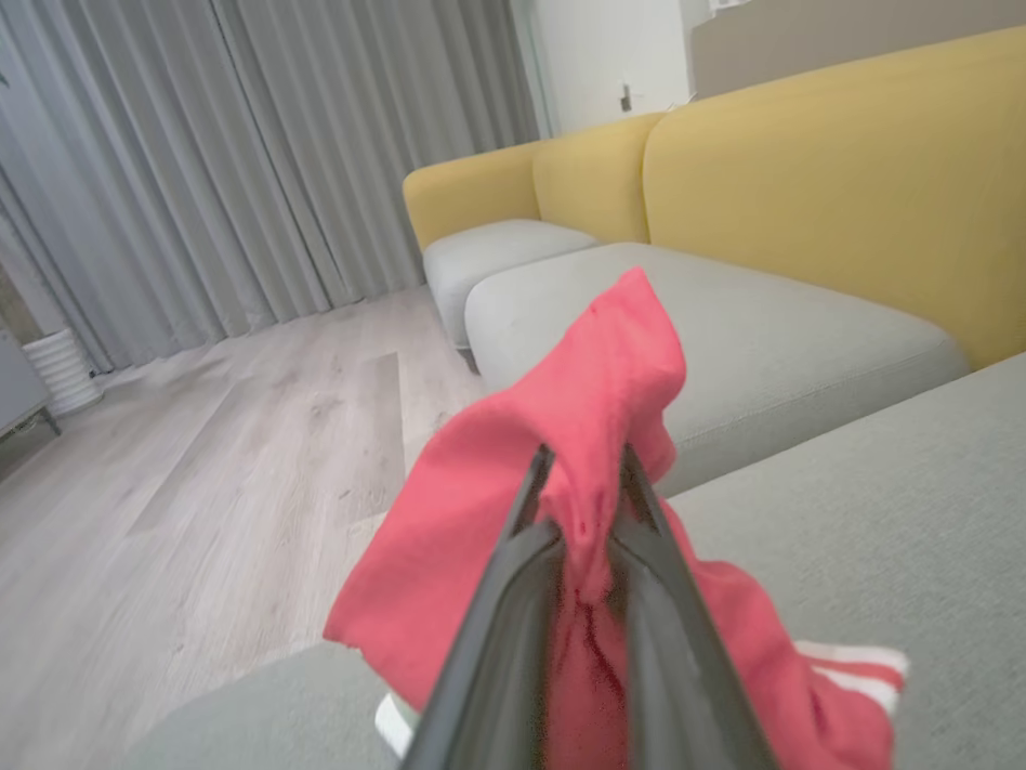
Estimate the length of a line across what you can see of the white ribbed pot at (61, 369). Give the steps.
True size: about 34.4 cm
Edge pixels: (48, 337), (78, 409)
Size in the image = sqrt((78 - 48)^2 + (409 - 337)^2) = 78 px
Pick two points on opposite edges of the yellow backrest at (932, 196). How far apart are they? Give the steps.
True size: about 44.8 cm
Edge pixels: (903, 52), (964, 349)
Size in the image = sqrt((964 - 903)^2 + (349 - 52)^2) = 303 px
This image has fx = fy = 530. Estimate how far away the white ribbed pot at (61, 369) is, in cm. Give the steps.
Distance from the camera = focal length * true size / size in the image = 530 * 34.4 / 78 = 233.7 cm
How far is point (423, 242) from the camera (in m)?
2.65
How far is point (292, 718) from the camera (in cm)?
33.0
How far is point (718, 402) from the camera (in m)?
0.62
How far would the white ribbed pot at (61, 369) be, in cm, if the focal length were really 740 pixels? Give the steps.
Distance from the camera = focal length * true size / size in the image = 740 * 34.4 / 78 = 326.4 cm
